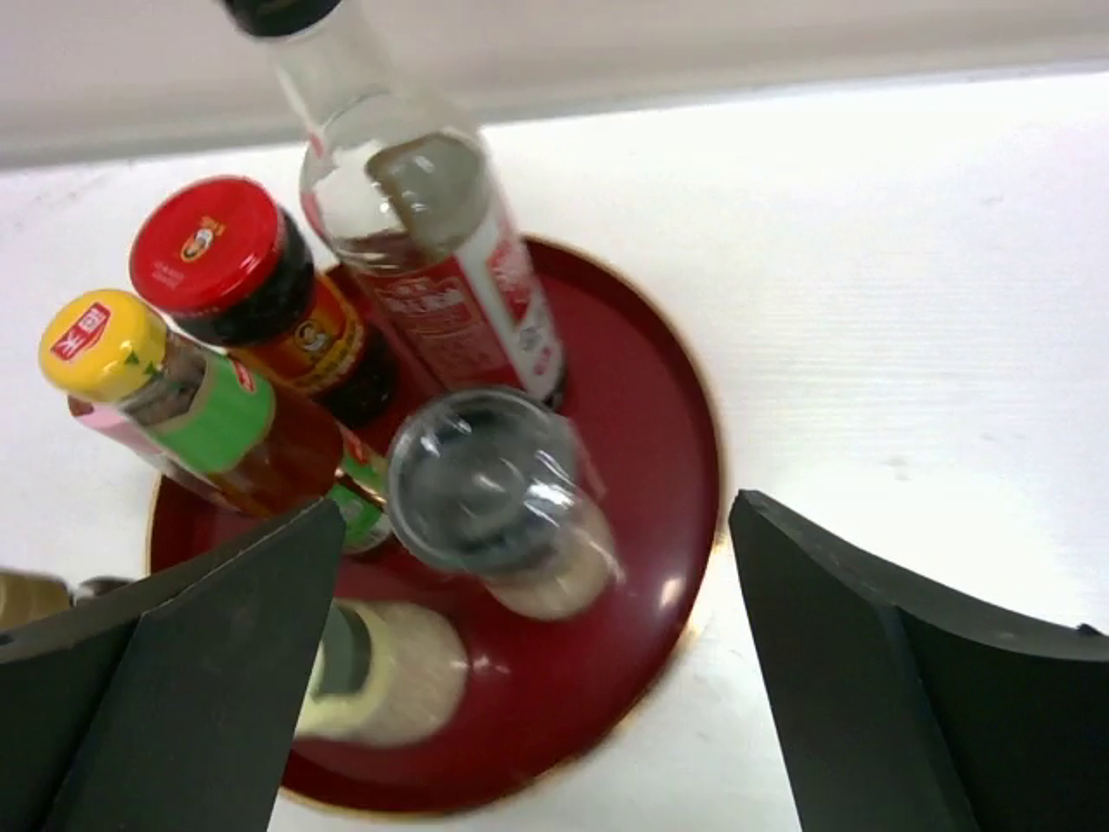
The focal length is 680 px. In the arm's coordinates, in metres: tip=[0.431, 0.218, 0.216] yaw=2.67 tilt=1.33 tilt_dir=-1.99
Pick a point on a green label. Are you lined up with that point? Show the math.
Green label: pixel (229, 416)
Where the gripper would land if lowered vertically: (627, 637)
Offset right in the picture ≈ -0.114 m
Offset up in the picture ≈ 0.053 m
Picture right, in the arm's axes = (cos(yaw), sin(yaw)) = (cos(2.67), sin(2.67)) = (-0.891, 0.454)
Picture up, in the arm's axes = (-sin(yaw), cos(yaw)) = (-0.454, -0.891)
Move = offset right · picture right + offset up · picture up = -0.114 · (-0.891, 0.454) + 0.053 · (-0.454, -0.891) = (0.078, -0.099) m
Target = tip + move = (0.431, 0.218) + (0.078, -0.099) = (0.509, 0.119) m
Length of the move = √(0.078² + (-0.099)²) = 0.126 m
Lined up (within 0.02 m)? 0.126 ≥ 0.02, so no
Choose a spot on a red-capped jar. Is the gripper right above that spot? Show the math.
Red-capped jar: pixel (220, 259)
Where the gripper would land if lowered vertically: (627, 637)
Offset right in the picture ≈ -0.138 m
Offset up in the picture ≈ 0.127 m
Picture right, in the arm's axes = (cos(yaw), sin(yaw)) = (cos(2.67), sin(2.67)) = (-0.891, 0.454)
Picture up, in the arm's axes = (-sin(yaw), cos(yaw)) = (-0.454, -0.891)
Move = offset right · picture right + offset up · picture up = -0.138 · (-0.891, 0.454) + 0.127 · (-0.454, -0.891) = (0.065, -0.176) m
Target = tip + move = (0.431, 0.218) + (0.065, -0.176) = (0.496, 0.042) m
Length of the move = √(0.065² + (-0.176)²) = 0.188 m
Lined up (within 0.02 m)? 0.188 ≥ 0.02, so no
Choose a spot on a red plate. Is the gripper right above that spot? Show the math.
Red plate: pixel (551, 685)
Where the gripper would land if lowered vertically: (627, 637)
Offset right in the picture ≈ -0.036 m
Offset up in the picture ≈ -0.020 m
Picture right, in the arm's axes = (cos(yaw), sin(yaw)) = (cos(2.67), sin(2.67)) = (-0.891, 0.454)
Picture up, in the arm's axes = (-sin(yaw), cos(yaw)) = (-0.454, -0.891)
Move = offset right · picture right + offset up · picture up = -0.036 · (-0.891, 0.454) + (-0.020) · (-0.454, -0.891) = (0.041, 0.001) m
Target = tip + move = (0.431, 0.218) + (0.041, 0.001) = (0.472, 0.219) m
Length of the move = √(0.041² + 0.001²) = 0.041 m
Lined up (within 0.02 m)? 0.041 ≥ 0.02, so no
